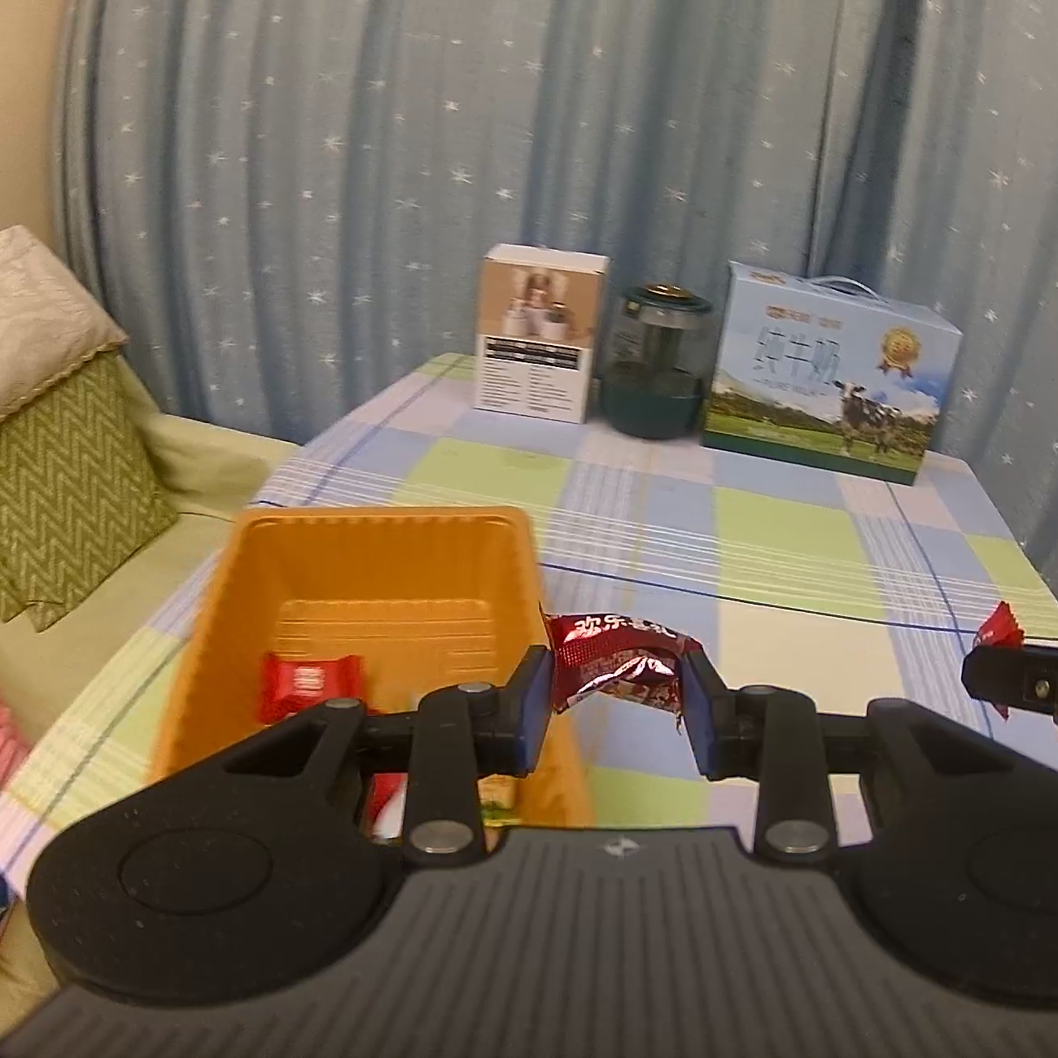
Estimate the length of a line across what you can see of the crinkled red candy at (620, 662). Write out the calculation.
True size ≈ 2.3 cm
Endpoints: (619, 698), (623, 615)
Apparent size = √((623 − 619)² + (698 − 615)²) = 83 px
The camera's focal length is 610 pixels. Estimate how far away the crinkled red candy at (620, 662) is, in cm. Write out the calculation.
Distance from the camera = focal length × true size ÷ apparent size = 610 × 2.3 ÷ 83 = 16.9 cm
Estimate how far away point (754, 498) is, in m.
0.62
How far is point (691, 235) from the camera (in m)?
0.83
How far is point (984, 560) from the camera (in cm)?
57.3
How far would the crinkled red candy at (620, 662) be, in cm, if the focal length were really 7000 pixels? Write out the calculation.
Distance from the camera = focal length × true size ÷ apparent size = 7000 × 2.3 ÷ 83 = 194.0 cm
